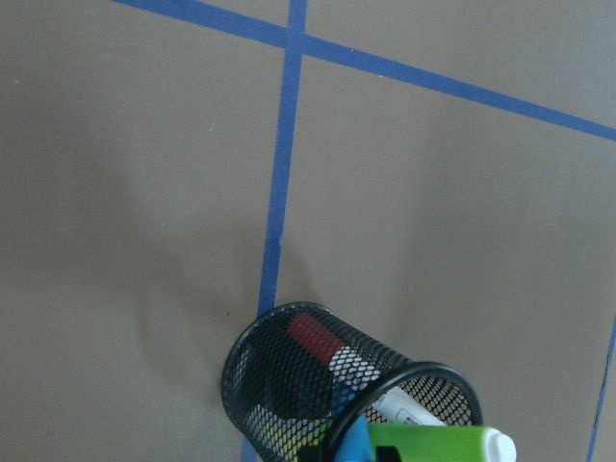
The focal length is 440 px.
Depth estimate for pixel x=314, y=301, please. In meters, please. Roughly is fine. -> 0.26
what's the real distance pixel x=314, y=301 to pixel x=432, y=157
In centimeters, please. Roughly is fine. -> 12
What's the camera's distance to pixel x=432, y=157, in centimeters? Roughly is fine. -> 28
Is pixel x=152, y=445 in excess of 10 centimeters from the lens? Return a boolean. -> True
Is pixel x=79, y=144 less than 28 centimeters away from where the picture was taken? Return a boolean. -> True
